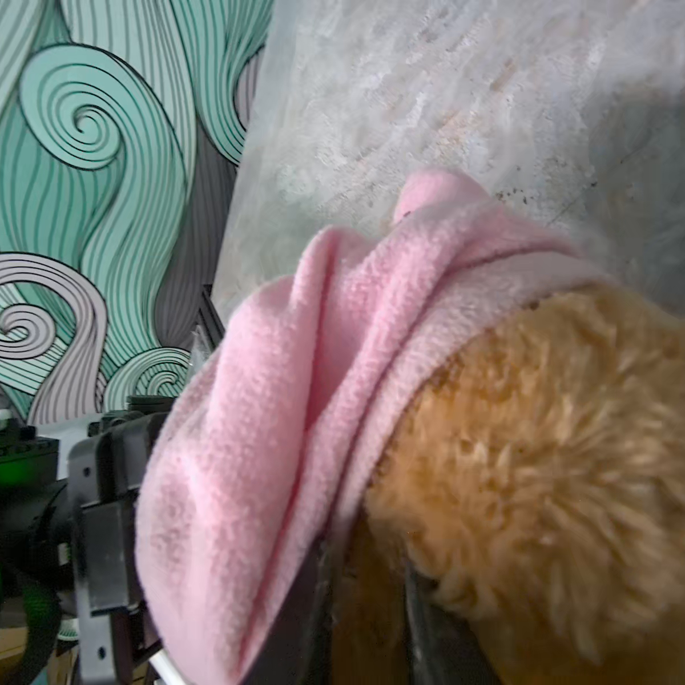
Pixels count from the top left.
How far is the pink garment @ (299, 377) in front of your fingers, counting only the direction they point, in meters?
0.011 m
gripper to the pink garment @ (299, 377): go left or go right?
left
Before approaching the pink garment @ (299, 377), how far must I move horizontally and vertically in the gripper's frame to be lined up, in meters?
left by 0.013 m, then up by 0.042 m
